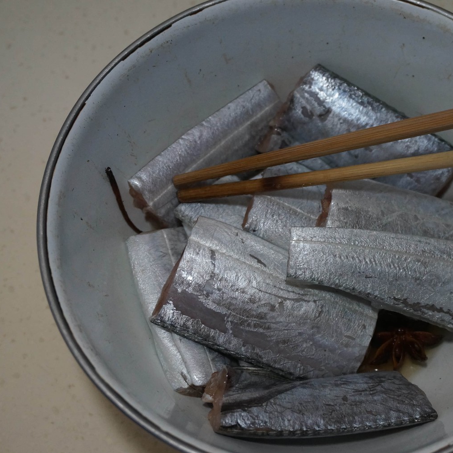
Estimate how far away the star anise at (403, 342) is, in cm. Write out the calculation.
Opposite edges: (376, 323), (440, 341)
Real size ≈ 2.8 cm
Size in the image = √((440 - 376)² + (341 - 323)²) = 66 px
Focal length ≈ 800 px
Distance from the camera = focal length · real size / size in the image = 800 · 2.8 / 66 = 33.9 cm
